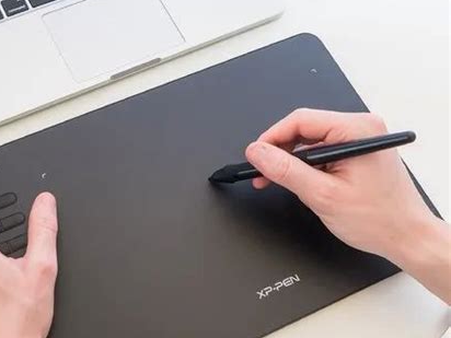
the black drawing tablet camera distance: 81 centimeters
length of the stylus pen @ (319, 155): 16 centimeters
measured depth of the laptop trackpad: 88 centimeters
